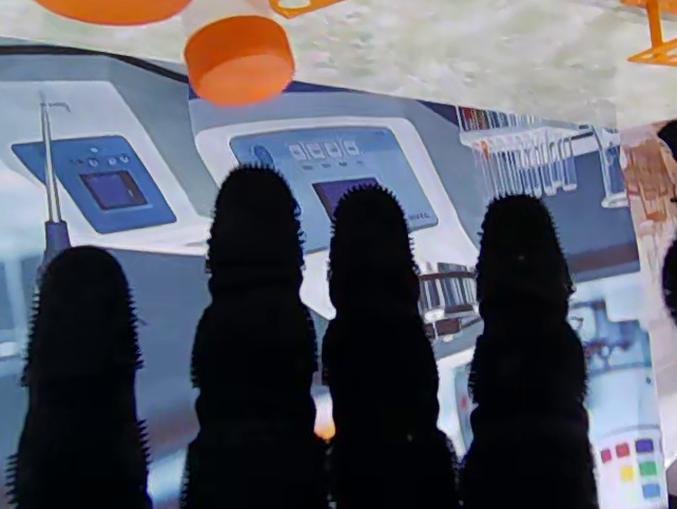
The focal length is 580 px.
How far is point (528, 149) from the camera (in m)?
1.218
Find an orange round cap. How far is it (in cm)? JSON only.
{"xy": [239, 56], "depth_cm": 17.7}
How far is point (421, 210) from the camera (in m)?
0.924
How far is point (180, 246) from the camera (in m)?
0.619
